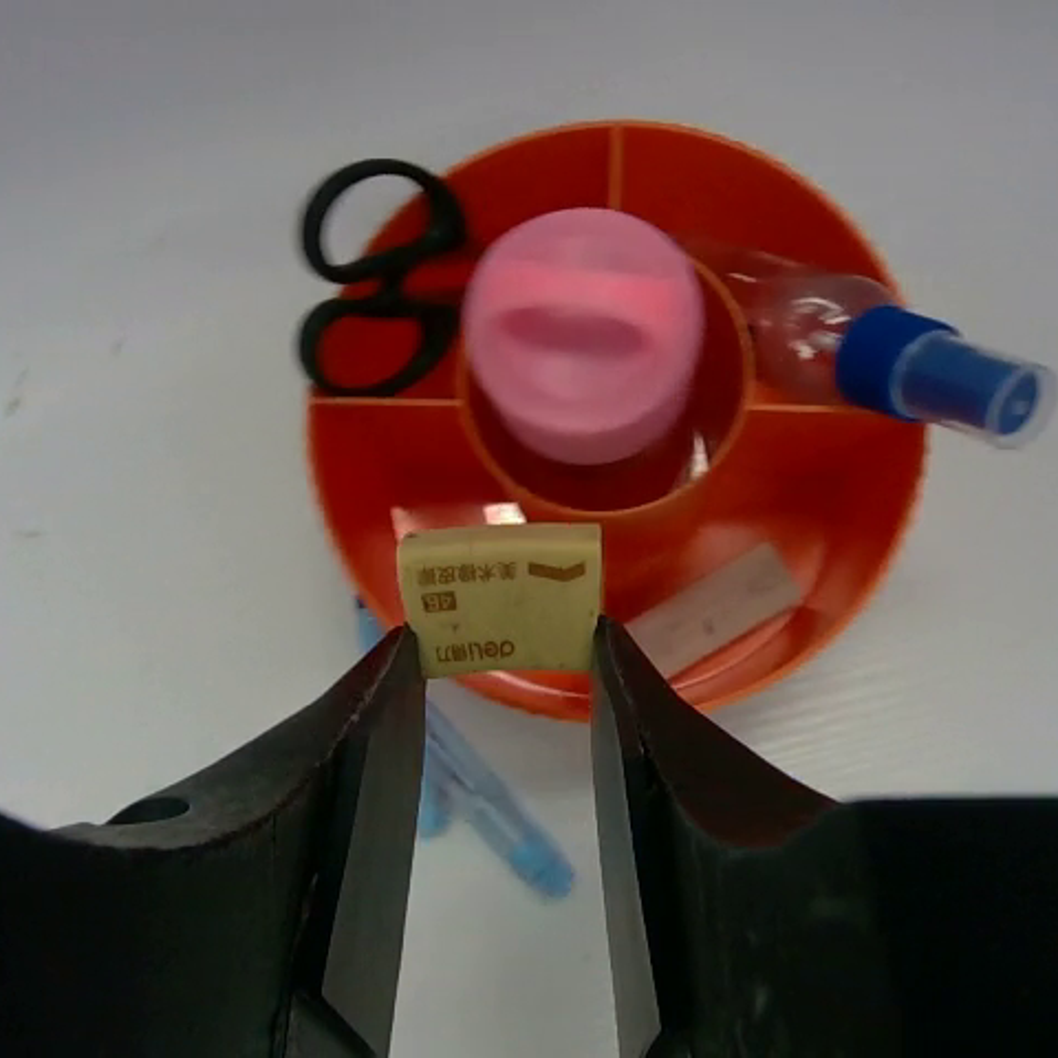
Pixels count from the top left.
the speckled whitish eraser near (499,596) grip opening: 1.3 inches
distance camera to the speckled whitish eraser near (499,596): 5.6 inches
